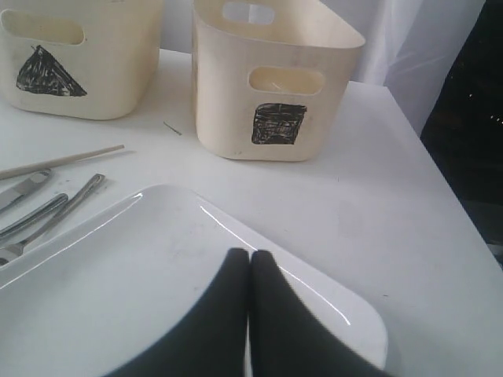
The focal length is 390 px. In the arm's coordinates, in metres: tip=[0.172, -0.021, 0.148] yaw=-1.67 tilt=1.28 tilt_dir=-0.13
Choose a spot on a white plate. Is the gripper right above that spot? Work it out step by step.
White plate: pixel (89, 298)
Where the gripper would land: below the image
Gap right in the image ~ -0.093 m
Gap up in the image ~ 0.085 m
Image right, in the arm's axes = (cos(yaw), sin(yaw)) = (cos(-1.67), sin(-1.67)) = (-0.099, -0.995)
Image up, in the arm's axes = (-sin(yaw), cos(yaw)) = (0.995, -0.099)
Move = gap right * image right + gap up * image up = -0.093 * (-0.099, -0.995) + 0.085 * (0.995, -0.099) = (0.094, 0.084) m
Target = tip + move = (0.172, -0.021) + (0.094, 0.084) = (0.266, 0.063) m
Length of the move = sqrt(0.094**2 + 0.084**2) = 0.126 m
Lined up (within 0.02 m)? 0.126 >= 0.02, so no
